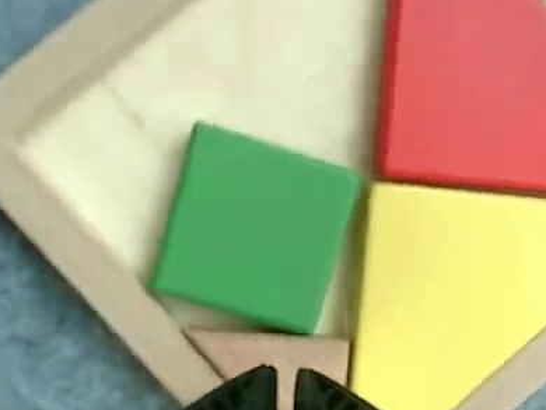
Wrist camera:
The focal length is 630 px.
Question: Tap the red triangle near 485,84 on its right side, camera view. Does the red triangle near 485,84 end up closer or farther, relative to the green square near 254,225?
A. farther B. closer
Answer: B. closer

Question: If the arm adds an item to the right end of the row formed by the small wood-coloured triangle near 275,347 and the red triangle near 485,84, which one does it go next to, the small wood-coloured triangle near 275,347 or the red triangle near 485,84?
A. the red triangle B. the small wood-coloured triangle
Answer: A. the red triangle

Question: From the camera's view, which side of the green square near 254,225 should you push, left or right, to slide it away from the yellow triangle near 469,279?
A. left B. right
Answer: B. right

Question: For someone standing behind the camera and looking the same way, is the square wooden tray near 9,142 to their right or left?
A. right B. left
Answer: B. left

